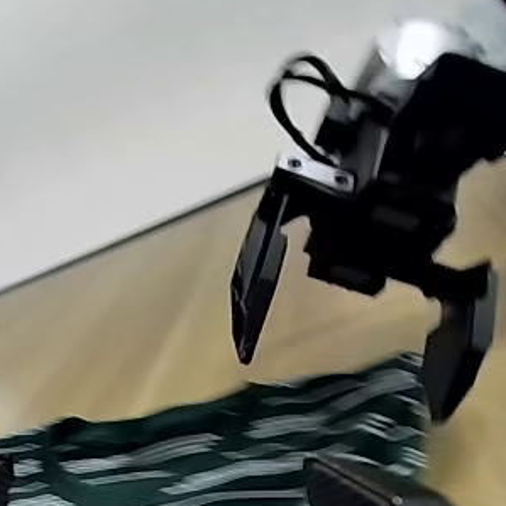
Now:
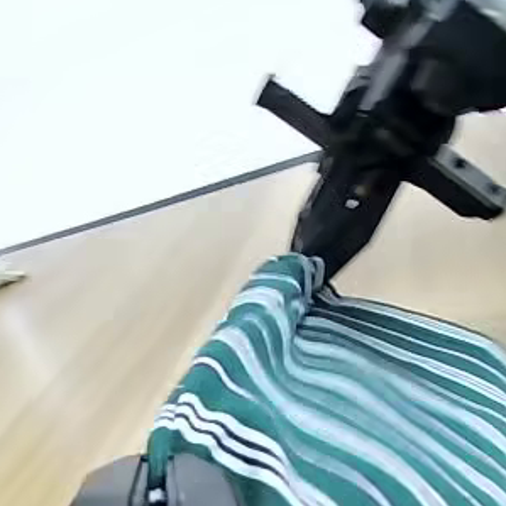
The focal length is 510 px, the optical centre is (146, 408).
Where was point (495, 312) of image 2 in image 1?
hidden
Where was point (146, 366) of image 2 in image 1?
[115, 397]
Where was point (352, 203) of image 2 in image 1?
moved
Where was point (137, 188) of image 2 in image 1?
[88, 230]
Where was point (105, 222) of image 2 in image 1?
[60, 266]
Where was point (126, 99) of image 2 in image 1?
[65, 145]
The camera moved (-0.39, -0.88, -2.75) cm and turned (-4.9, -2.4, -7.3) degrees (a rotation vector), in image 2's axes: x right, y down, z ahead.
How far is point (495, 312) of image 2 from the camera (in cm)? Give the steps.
Same point in image 1: hidden, so can't triangulate
Depth by eye ≈ 31.4 cm
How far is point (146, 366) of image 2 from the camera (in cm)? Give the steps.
Same point in image 1: (115, 397)
Lens distortion: small
Corrected for the turn = (115, 397) rotated by (4.9, 2.4, 7.3) degrees = (141, 351)
Shift in y = 351 − 366 = -15 px
Pixels from centre = 351 − 408 = -57 px
Depth = (focal length × move down − pixels from centre × move ahead) / shift = (510 × (-0.88) − (-57) × (-2.75)) / (-15) = (-448.8 − 156.75) / (-15) = -605.55 / (-15) = 40.4 cm
